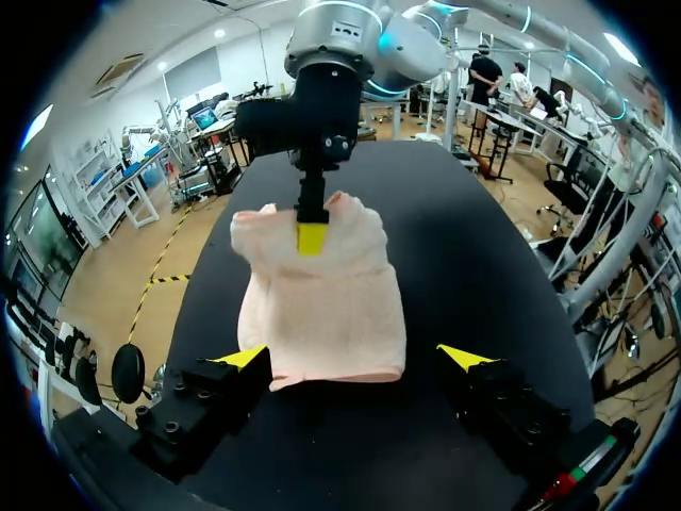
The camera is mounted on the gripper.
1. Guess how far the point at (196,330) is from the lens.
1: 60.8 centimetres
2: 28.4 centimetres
2
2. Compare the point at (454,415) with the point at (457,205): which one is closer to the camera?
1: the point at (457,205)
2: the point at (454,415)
2
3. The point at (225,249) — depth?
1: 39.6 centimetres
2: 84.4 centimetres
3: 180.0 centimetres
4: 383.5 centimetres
1
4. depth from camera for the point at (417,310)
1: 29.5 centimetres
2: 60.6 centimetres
1
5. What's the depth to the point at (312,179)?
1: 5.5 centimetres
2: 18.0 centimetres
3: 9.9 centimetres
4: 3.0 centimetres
2
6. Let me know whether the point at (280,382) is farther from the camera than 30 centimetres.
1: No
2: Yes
1
